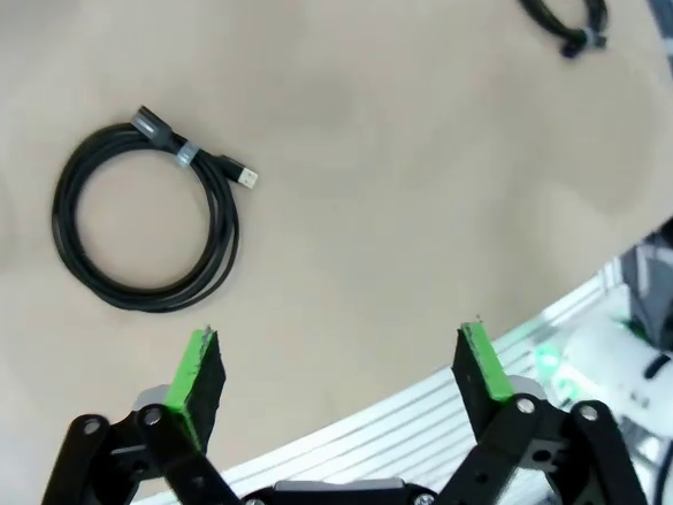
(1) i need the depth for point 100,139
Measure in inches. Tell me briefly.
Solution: Point 100,139 sits 10.9 inches from the camera.
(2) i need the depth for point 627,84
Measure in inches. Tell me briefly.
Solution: Point 627,84 sits 15.8 inches from the camera.
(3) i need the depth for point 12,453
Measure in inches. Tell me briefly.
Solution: Point 12,453 sits 11.9 inches from the camera.
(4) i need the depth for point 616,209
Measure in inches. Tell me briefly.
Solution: Point 616,209 sits 16.7 inches from the camera.
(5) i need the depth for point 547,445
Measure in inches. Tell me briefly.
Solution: Point 547,445 sits 3.6 inches from the camera.
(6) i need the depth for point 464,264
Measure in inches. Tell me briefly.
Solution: Point 464,264 sits 15.0 inches from the camera.
